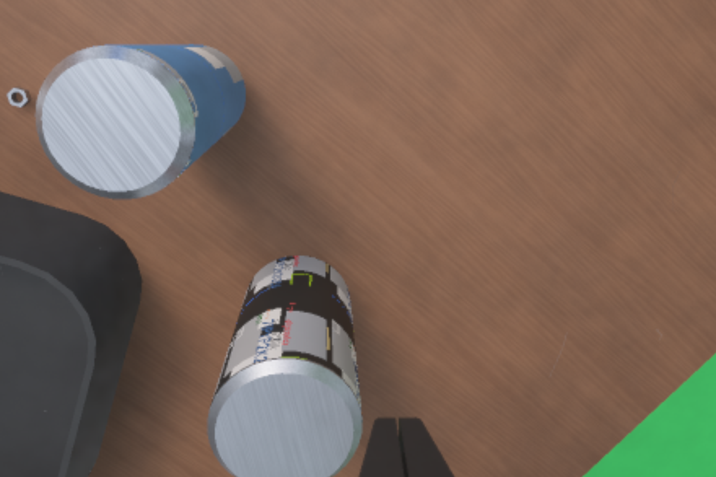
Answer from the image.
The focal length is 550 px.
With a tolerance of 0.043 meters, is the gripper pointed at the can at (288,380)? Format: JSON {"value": false}
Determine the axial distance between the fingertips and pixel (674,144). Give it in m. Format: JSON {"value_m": 0.237}
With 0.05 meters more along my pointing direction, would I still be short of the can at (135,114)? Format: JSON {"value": true}
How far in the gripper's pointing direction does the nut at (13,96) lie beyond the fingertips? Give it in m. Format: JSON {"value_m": 0.220}
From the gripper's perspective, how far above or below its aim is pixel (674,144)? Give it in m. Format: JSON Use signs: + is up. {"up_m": 0.011}
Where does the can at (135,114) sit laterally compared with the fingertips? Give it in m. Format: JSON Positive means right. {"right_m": -0.080}
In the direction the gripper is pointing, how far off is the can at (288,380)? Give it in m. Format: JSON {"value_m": 0.106}
